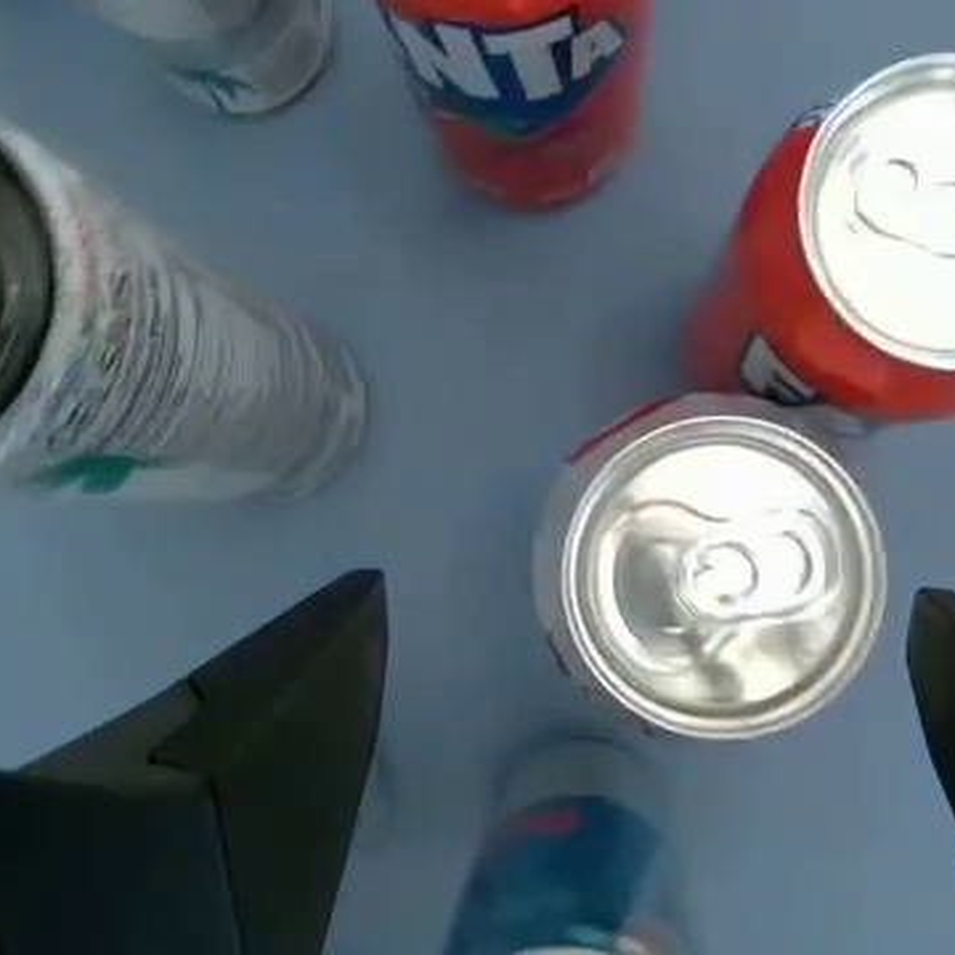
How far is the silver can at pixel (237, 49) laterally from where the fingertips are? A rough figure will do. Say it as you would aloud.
Left: ten centimetres.
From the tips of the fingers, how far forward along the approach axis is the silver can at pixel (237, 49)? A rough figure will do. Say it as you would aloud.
Sixteen centimetres.
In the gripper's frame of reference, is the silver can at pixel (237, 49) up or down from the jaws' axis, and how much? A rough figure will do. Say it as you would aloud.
Up: eight centimetres.
